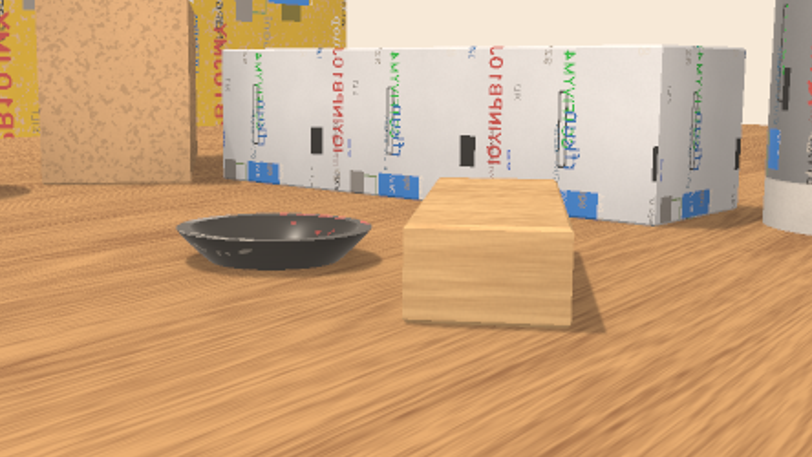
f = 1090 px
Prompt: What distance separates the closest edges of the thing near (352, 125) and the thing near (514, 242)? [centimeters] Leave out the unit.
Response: 5.9

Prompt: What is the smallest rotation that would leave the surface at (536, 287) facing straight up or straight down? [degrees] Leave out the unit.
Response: 90

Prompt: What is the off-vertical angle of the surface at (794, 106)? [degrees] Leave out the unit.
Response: 0

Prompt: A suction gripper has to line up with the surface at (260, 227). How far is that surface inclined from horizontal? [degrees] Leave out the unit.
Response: 46

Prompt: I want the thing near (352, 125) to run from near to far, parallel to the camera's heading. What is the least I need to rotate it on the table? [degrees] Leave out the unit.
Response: 50

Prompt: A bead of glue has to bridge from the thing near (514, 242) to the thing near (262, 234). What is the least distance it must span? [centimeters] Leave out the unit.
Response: 1.5

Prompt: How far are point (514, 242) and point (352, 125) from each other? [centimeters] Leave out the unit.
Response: 22.3

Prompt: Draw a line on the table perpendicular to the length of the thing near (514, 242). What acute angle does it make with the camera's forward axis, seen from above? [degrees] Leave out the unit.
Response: 84

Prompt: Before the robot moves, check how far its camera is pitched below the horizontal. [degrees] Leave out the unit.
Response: 8

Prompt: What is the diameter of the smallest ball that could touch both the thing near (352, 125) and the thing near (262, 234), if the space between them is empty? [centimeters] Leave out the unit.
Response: 9.5

